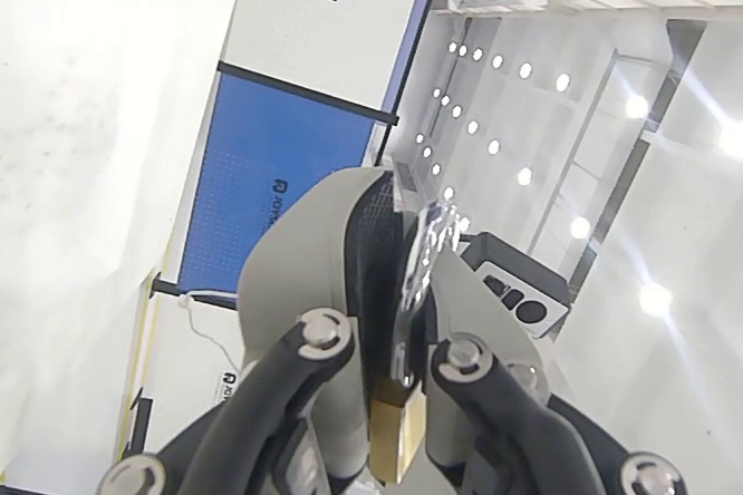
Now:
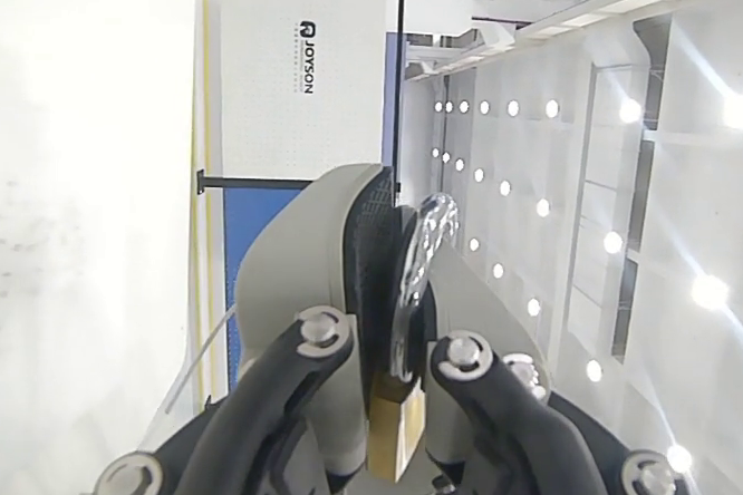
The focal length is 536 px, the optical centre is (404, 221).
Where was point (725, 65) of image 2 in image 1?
[740, 89]
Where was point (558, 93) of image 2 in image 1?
[573, 68]
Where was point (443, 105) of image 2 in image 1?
[457, 47]
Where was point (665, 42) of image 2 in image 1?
[692, 49]
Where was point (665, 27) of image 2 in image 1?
[697, 33]
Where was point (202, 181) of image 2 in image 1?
hidden
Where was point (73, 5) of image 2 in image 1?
out of view
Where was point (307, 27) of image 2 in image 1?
out of view
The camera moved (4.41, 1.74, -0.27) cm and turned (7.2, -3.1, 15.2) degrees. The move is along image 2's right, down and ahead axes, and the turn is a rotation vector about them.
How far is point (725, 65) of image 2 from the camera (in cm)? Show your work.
In image 1: (740, 89)
Lens distortion: too large to triangulate
Depth ≈ 407.4 cm
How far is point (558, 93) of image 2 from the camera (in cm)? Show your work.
In image 1: (573, 68)
Lens distortion: small
Corrected for the turn = (573, 68) rotated by (-7.2, 3.1, -15.2) degrees = (562, 94)
Shift in x = 562 - 558 = 4 px, too small to triangulate
Depth ≈ 568.9 cm
